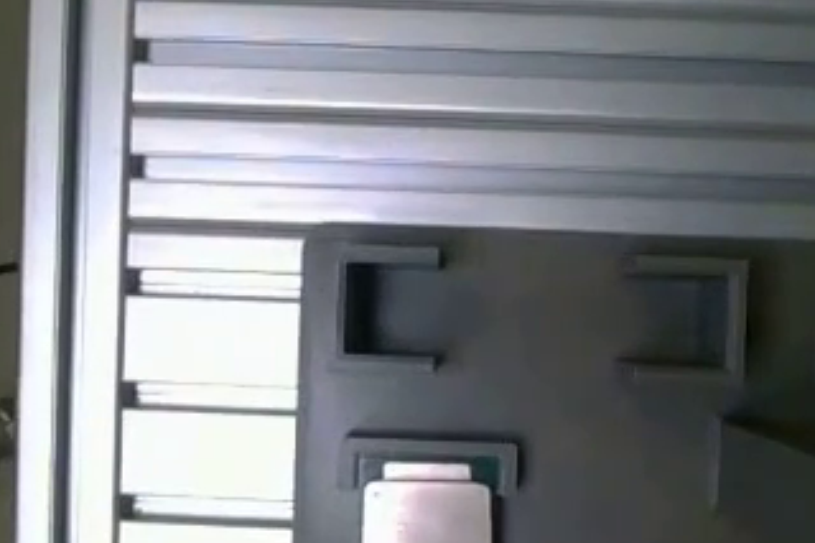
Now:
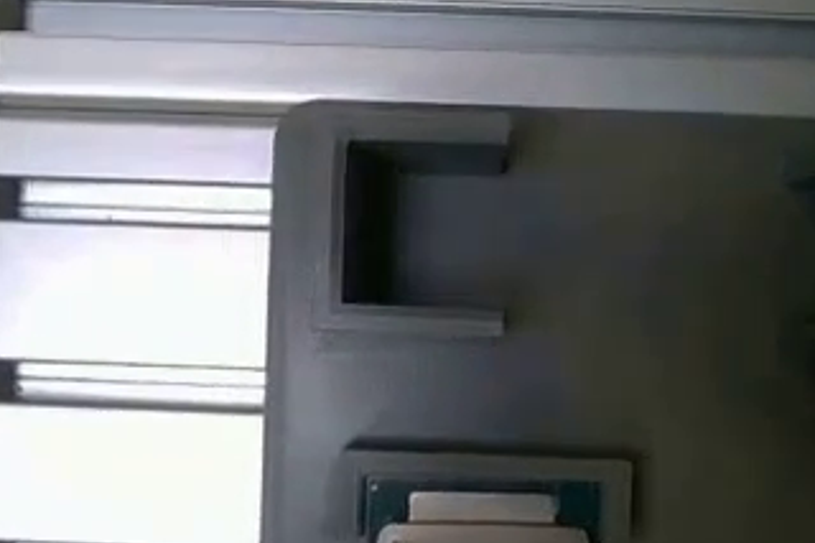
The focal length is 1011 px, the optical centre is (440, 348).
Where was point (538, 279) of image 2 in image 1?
[463, 333]
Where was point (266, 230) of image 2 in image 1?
[297, 302]
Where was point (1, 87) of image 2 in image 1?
[132, 212]
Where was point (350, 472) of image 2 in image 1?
[348, 452]
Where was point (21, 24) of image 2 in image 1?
[144, 173]
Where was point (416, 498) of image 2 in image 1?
[388, 466]
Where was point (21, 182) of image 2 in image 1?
[144, 271]
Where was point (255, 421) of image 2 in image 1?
[291, 420]
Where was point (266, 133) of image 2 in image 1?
[297, 242]
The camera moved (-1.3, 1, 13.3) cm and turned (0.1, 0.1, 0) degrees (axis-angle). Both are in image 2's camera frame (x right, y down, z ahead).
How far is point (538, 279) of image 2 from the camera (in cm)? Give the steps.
Match in image 1: (463, 333)
Lens distortion: small
Corrected for the turn = (463, 333) rotated by (-0.1, -0.1, 0) degrees = (461, 335)
Disparity in x = 461 - 538 = -77 px
Pixels from centre = 461 - 440 = 21 px
Depth = (focal length * move right - pixels from centre * move ahead) / disparity = (1011 * (-1.3) - 21 * 13.3) / (-77) = (-1314.3 - 279.3) / (-77) = -1593.6 / (-77) = 20.7 cm
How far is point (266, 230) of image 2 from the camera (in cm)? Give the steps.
Match in image 1: (297, 302)
Lens distortion: small
Corrected for the turn = (297, 302) rotated by (-0.1, -0.1, 0) degrees = (295, 304)
Disparity in y = 304 - 230 = 74 px
Pixels from centre = 304 - 348 = -44 px
Depth = (focal length * move down - pixels from centre * move ahead) / disparity = (1011 * 1 - (-44) * 13.3) / 74 = (1011 - (-585.2)) / 74 = 1596.2 / 74 = 21.6 cm
